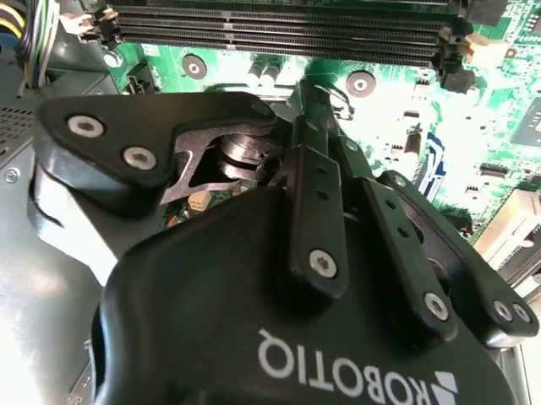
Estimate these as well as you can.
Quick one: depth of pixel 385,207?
Roughly 9.6 centimetres

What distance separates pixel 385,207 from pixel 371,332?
Roughly 3.7 centimetres

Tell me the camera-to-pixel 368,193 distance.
Roughly 10.1 centimetres

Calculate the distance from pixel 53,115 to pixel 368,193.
Roughly 8.6 centimetres

